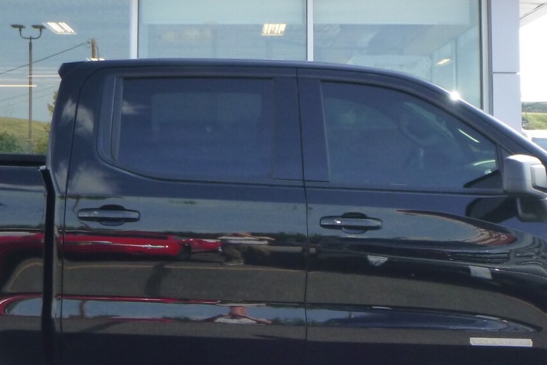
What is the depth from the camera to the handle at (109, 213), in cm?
429.0
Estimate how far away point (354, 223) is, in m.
4.242
